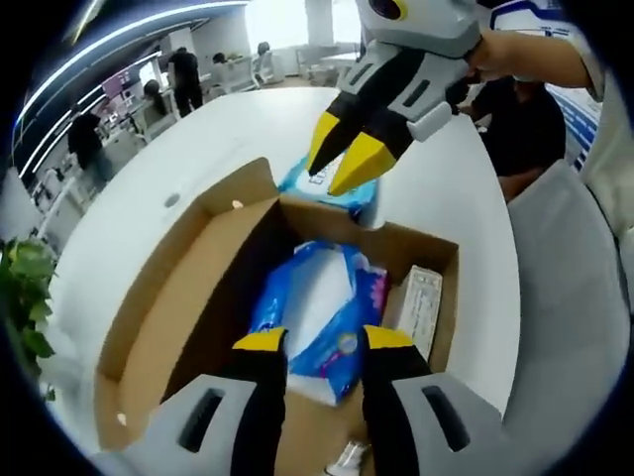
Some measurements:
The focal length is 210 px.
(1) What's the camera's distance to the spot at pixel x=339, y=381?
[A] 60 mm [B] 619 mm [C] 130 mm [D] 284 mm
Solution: C
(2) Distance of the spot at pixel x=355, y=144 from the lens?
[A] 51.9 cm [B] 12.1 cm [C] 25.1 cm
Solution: B
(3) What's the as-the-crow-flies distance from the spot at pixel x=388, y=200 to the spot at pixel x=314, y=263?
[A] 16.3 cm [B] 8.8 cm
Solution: A
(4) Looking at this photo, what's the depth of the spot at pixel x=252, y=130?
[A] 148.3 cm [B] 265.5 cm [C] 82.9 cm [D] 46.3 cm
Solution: D
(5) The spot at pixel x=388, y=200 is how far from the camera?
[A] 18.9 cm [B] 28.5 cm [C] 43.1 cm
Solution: B
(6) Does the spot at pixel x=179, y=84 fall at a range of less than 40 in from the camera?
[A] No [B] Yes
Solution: A
